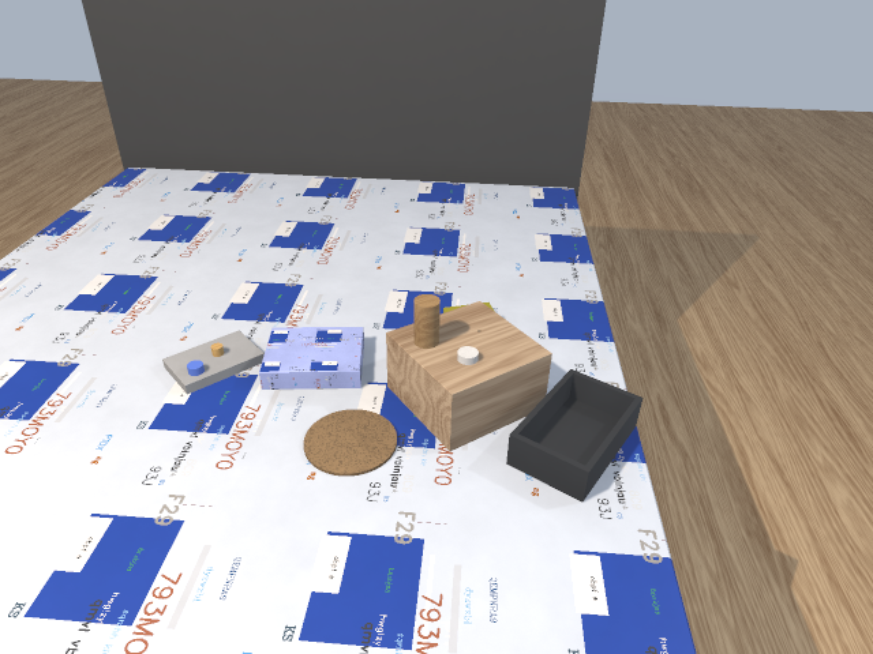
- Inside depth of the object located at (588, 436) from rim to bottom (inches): 1.4
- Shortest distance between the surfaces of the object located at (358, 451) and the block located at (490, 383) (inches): 1.3
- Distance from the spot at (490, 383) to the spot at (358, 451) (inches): 6.2
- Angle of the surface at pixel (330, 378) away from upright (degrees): 2
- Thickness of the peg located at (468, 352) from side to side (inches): 0.9
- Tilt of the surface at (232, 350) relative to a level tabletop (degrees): 0
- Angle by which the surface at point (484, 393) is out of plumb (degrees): 0
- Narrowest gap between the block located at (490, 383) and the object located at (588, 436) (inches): 0.4
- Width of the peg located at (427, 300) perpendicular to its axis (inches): 1.1
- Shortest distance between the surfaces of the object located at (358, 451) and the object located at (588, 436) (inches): 4.6
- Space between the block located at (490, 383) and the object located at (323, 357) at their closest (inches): 1.3
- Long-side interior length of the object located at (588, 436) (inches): 5.0
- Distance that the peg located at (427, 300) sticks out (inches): 2.1
